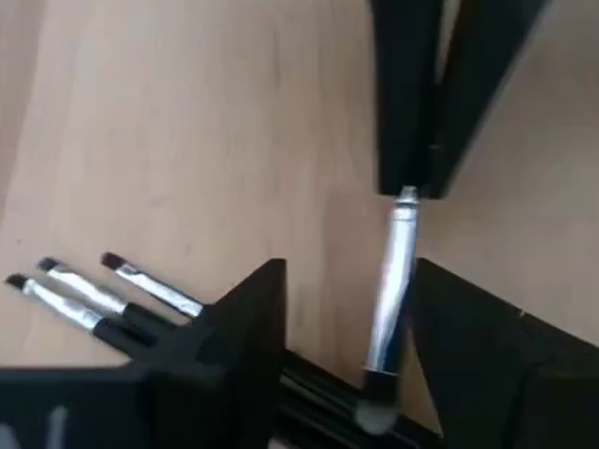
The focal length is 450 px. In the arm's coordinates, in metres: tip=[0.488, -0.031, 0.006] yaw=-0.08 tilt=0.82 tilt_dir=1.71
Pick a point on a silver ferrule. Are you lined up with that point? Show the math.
Silver ferrule: pixel (406, 203)
Where the gripper would land if lowered straight down: (354, 289)
Offset right in the picture ≈ 0.016 m
Offset up in the picture ≈ 0.012 m
Picture right, in the arm's axes = (cos(yaw), sin(yaw)) = (cos(-0.08), sin(-0.08)) = (0.997, -0.080)
Picture up, in the arm's axes = (-sin(yaw), cos(yaw)) = (0.080, 0.997)
Move = offset right * picture right + offset up * picture up = 0.016 * (0.997, -0.080) + 0.012 * (0.080, 0.997) = (0.017, 0.011) m
New position = tip + move = (0.488, -0.031) + (0.017, 0.011) = (0.505, -0.020) m
Distance to move = sqrt(0.017^2 + 0.011^2) = 0.02025 m
Lined up (within 0.02 m)? 0.02025 >= 0.02, so no
